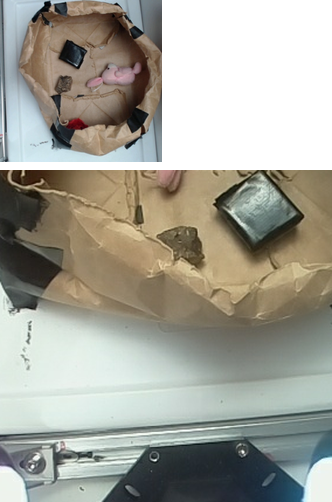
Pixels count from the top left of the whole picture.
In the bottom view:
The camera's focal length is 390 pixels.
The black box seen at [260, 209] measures four centimetres across.
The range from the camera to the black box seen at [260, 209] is twenty-six centimetres.
